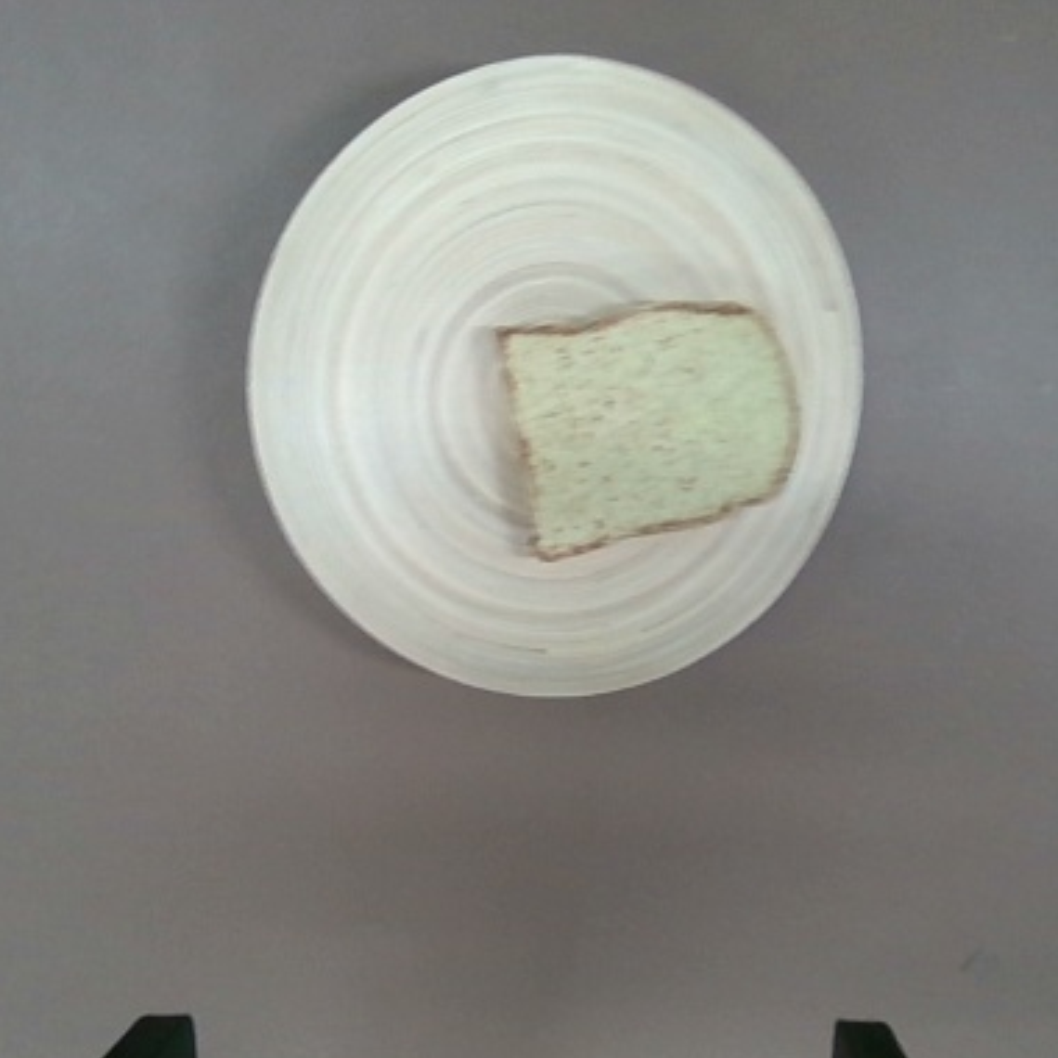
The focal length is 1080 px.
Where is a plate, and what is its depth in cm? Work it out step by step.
Position in the image: (538, 190)
Endpoints: (555, 57), (555, 694)
Span in the image = 694 - 57 = 637 px
True span ≈ 30.2 cm
Depth = focal length · true span / span in the image = 1080 · 30.2 / 637 = 51.2 cm
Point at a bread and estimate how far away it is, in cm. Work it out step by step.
Position in the image: (650, 413)
Endpoints: (522, 445), (794, 400)
Span in the image = √((794 - 522)² + (445 - 400)²) = 276 px
True span ≈ 13.9 cm
Depth = focal length · true span / span in the image = 1080 · 13.9 / 276 = 54.4 cm
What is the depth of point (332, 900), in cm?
62.1
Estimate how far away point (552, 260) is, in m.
0.532
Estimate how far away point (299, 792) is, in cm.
59.9
